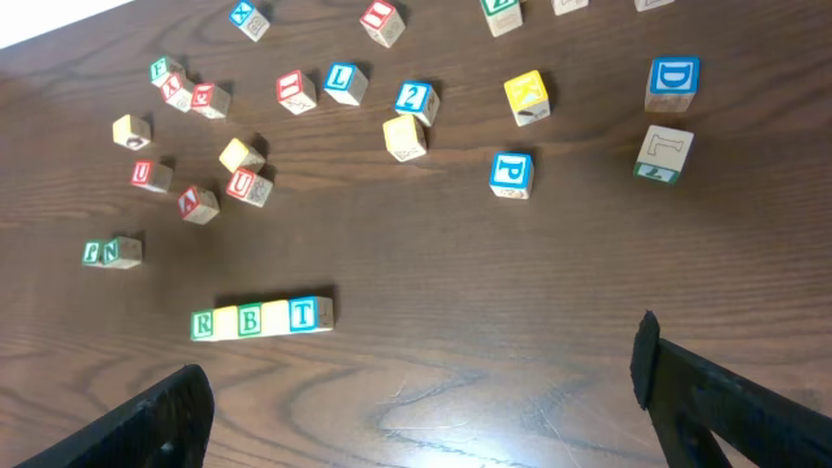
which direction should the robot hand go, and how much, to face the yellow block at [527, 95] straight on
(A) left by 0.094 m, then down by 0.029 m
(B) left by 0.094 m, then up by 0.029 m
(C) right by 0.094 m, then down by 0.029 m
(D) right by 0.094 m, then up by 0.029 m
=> (D) right by 0.094 m, then up by 0.029 m
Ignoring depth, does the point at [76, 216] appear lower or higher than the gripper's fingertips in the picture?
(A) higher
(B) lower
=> (A) higher
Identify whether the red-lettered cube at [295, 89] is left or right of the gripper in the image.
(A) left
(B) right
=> (A) left
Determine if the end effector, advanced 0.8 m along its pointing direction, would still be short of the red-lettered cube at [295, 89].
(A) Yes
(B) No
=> (B) No
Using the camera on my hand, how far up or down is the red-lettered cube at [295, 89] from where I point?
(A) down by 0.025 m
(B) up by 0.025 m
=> (B) up by 0.025 m
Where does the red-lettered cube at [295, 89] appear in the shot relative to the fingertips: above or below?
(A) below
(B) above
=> (B) above
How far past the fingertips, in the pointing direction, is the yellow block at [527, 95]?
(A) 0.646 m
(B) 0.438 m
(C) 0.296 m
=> (C) 0.296 m
